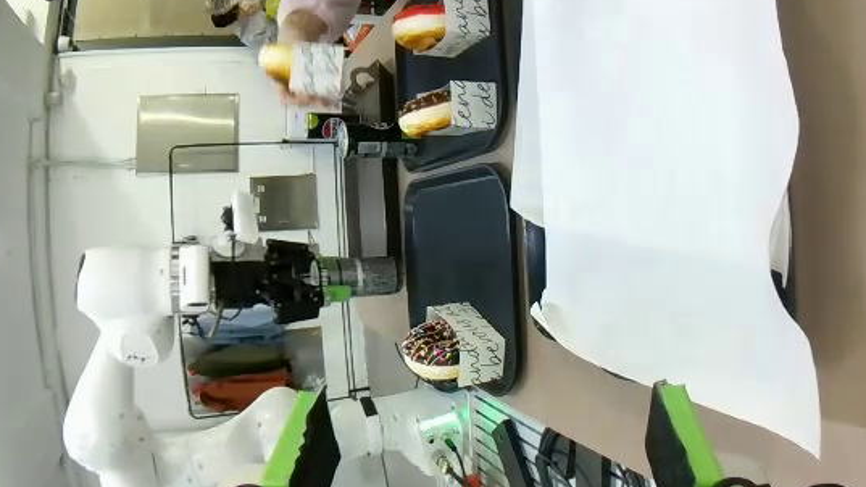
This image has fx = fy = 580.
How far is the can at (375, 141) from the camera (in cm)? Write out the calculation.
Real span ~ 10.8 cm
Edges: (337, 141), (412, 141)
Span in pixels = 412 - 337 = 75 px
Distance from the camera = focal length * real span / span in pixels = 580 * 10.8 / 75 = 83.5 cm
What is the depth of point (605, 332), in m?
0.449
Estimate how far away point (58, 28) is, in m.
3.331
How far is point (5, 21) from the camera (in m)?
2.664
